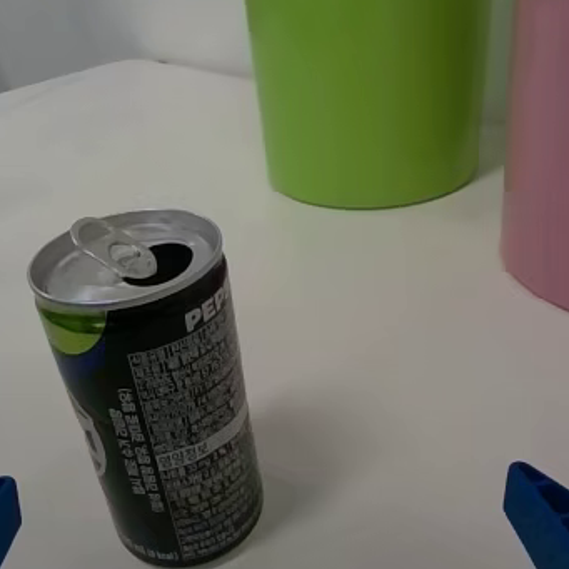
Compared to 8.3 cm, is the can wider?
no

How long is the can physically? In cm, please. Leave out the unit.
11.2

